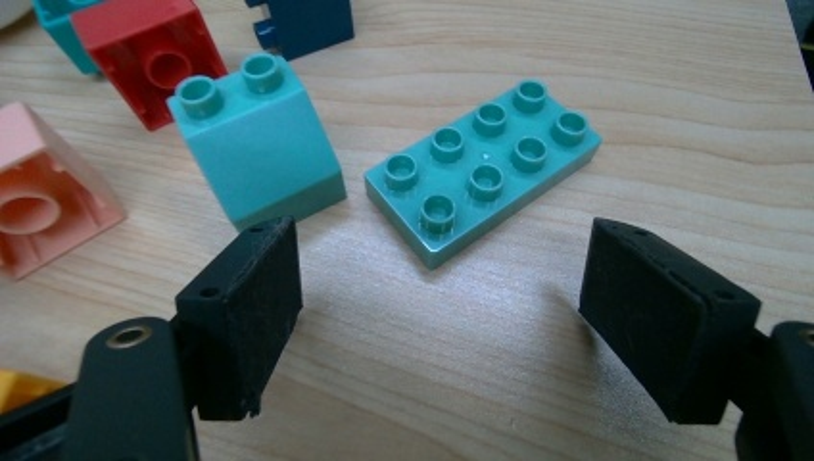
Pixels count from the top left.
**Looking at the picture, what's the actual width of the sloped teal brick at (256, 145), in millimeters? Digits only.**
30

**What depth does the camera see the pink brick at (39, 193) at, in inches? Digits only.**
3.9

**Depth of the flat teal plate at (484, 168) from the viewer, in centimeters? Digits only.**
11.0

